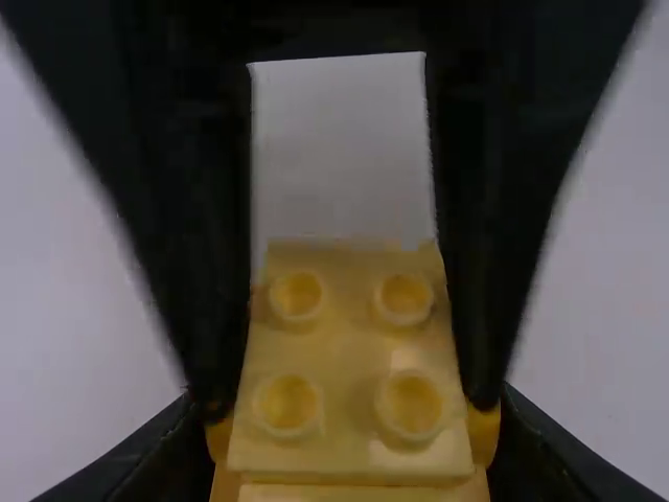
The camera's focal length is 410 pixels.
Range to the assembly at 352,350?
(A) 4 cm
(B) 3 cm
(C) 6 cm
C
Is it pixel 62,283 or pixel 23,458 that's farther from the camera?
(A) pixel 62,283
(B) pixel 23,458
A
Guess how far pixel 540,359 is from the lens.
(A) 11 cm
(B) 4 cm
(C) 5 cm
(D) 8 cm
A
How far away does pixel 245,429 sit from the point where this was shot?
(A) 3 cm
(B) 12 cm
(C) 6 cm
C
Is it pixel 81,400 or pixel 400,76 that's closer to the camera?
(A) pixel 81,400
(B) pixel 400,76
A
